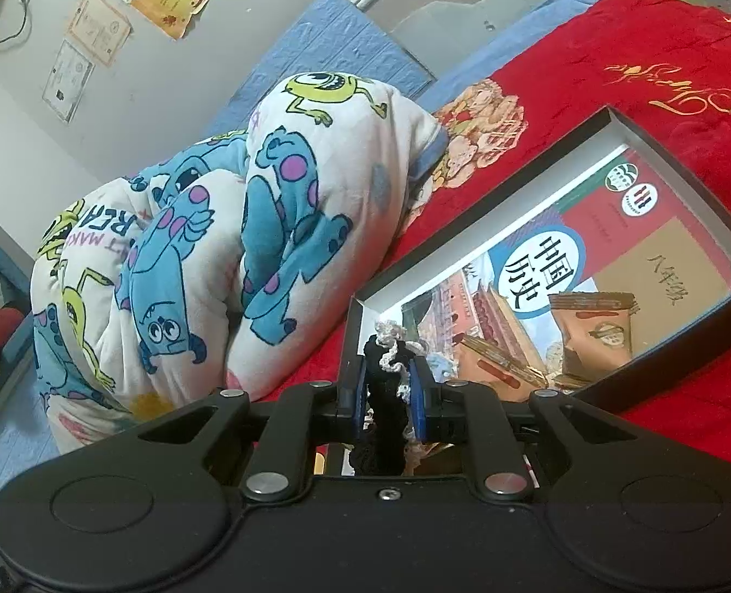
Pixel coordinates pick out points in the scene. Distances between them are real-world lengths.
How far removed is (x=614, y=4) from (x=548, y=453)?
675 millimetres

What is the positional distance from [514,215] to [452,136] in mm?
307

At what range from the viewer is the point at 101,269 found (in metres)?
0.565

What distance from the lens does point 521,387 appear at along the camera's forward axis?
0.229 m

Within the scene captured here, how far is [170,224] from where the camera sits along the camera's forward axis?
0.546 metres

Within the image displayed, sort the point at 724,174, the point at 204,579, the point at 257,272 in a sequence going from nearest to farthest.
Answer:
the point at 204,579
the point at 724,174
the point at 257,272

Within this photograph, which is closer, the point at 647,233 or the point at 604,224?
the point at 647,233

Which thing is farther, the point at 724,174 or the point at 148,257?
the point at 148,257

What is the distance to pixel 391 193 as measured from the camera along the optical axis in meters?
0.508

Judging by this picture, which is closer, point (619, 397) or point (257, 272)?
point (619, 397)

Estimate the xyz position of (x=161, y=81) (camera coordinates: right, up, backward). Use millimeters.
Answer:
(-686, 688, -1076)

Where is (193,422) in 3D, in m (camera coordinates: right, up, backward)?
(-0.038, -0.028, -0.082)

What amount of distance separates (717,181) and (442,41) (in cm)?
99.4

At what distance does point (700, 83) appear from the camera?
22.1 centimetres

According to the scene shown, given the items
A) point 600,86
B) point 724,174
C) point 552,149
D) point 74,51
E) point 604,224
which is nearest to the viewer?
point 724,174

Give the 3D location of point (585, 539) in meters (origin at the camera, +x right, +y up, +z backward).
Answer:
(0.028, -0.033, -0.041)

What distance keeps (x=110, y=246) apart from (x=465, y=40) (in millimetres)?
1000

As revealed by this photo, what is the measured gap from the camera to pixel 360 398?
0.105 metres

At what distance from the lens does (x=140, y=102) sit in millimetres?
1125

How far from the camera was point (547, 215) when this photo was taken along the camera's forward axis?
0.309 metres

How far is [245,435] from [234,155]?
643mm

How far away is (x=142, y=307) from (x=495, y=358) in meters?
0.494

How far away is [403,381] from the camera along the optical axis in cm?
13.1
